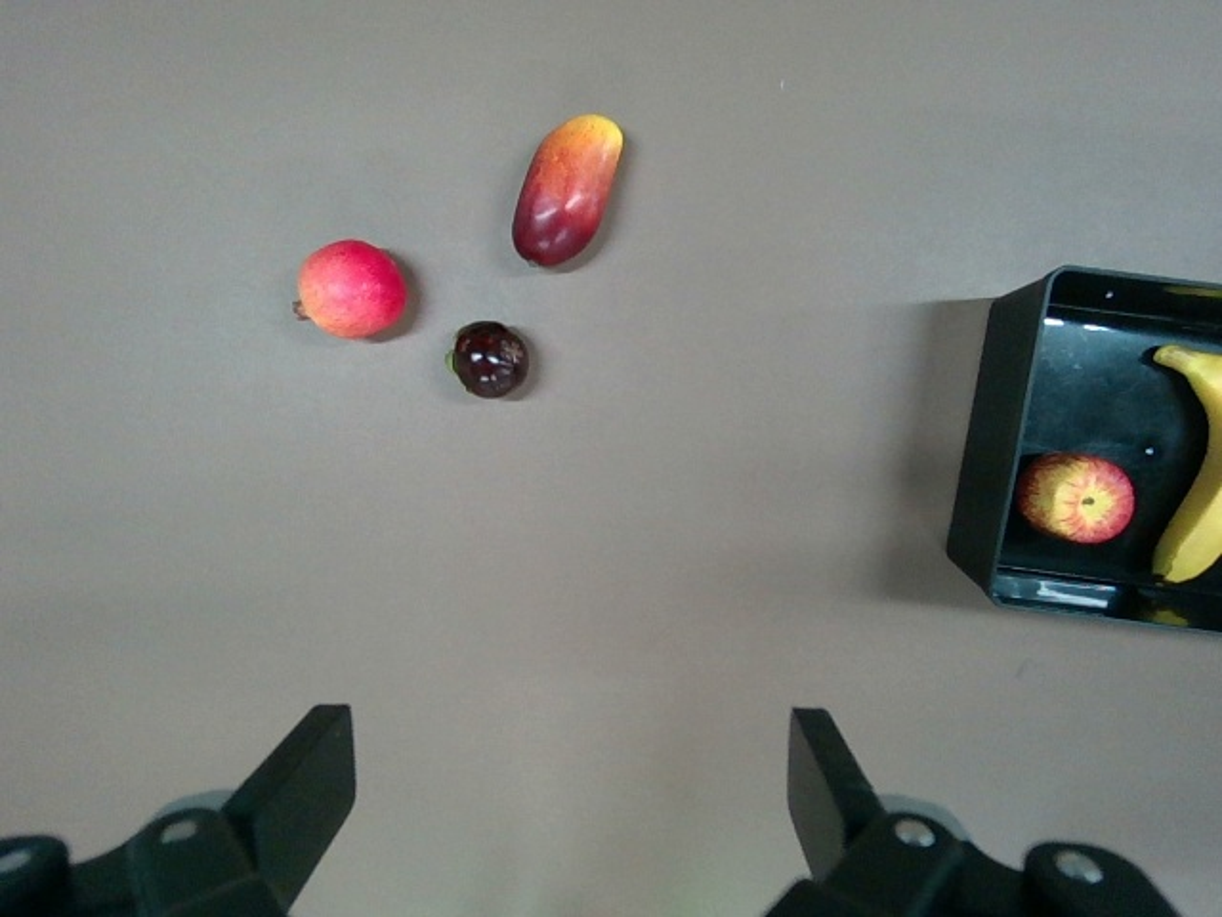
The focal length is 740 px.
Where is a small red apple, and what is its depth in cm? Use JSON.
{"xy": [1075, 497], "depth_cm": 55.0}
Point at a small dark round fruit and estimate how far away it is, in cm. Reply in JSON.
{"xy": [489, 362], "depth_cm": 56.9}
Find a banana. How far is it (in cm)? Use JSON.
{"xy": [1190, 545], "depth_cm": 58.0}
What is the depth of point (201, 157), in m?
0.607
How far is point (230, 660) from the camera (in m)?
0.666
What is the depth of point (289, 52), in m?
0.594
